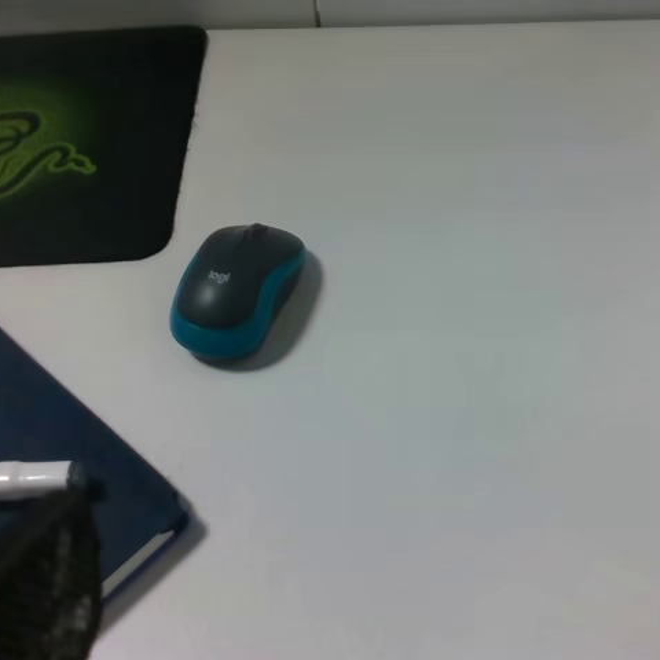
Question: Let me know the depth of the mouse.
Answer: about 43.1 cm

Question: Let me know the depth of the notebook.
Answer: about 41.4 cm

Question: lateral offset of the notebook from the gripper fingers?
Answer: left 18.0 cm

Question: is the mouse left of the jaws
Answer: yes

